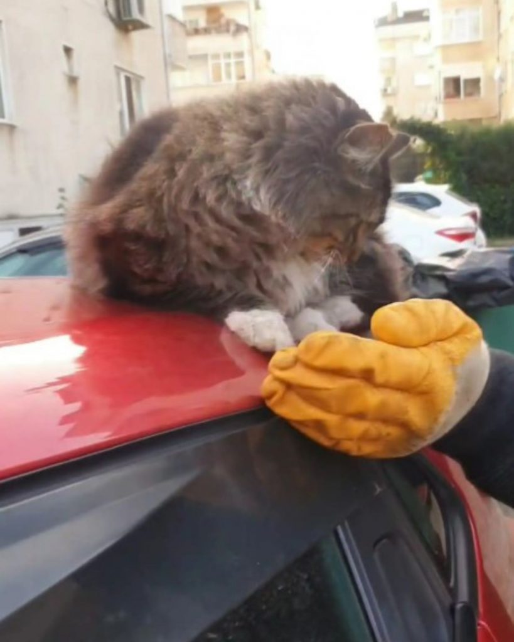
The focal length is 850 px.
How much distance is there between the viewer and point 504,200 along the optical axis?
22.1 meters

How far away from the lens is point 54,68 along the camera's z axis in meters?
12.8

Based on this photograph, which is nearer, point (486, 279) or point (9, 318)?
point (9, 318)

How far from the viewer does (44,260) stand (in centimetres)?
457

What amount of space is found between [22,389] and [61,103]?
1283cm

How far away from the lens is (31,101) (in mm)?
12250

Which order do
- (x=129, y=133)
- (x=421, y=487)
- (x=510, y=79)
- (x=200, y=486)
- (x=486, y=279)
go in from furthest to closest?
(x=510, y=79) > (x=486, y=279) > (x=129, y=133) > (x=421, y=487) > (x=200, y=486)

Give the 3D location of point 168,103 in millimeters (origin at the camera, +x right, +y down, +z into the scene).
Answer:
(-270, -666, 2605)

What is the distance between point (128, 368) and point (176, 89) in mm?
19062

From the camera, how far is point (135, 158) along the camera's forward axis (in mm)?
2068

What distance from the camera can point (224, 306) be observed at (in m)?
1.73

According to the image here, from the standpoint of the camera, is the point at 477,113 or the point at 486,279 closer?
the point at 486,279

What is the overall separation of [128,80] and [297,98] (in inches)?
578

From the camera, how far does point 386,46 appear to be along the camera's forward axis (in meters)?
47.8

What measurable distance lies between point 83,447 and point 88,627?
0.17 meters

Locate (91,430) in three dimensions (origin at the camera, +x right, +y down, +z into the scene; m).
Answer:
(-0.17, 0.11, 0.89)

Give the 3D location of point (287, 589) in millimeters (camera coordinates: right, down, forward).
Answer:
(36, 321, 1022)

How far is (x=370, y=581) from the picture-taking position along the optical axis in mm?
1116

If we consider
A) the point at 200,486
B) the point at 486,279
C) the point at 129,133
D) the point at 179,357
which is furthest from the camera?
the point at 486,279

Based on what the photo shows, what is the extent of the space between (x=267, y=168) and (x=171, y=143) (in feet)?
0.86

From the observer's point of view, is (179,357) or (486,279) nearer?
(179,357)

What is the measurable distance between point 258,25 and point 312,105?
35.8 meters

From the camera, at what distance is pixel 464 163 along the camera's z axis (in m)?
22.5
